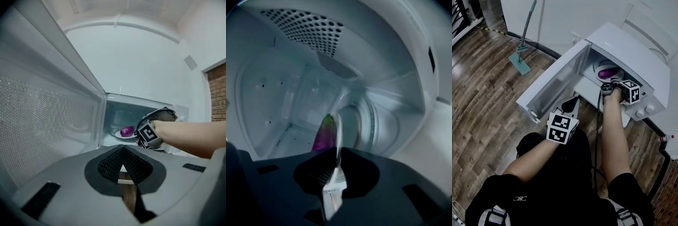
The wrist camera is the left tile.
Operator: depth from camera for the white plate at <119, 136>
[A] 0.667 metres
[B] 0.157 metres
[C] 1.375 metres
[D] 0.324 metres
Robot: [D]
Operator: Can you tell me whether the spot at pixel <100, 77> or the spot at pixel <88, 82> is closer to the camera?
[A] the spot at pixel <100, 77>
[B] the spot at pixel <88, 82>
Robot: [B]
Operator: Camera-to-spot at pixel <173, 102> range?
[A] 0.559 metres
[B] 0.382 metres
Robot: [A]
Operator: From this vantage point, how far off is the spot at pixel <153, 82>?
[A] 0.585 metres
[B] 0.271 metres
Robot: [A]
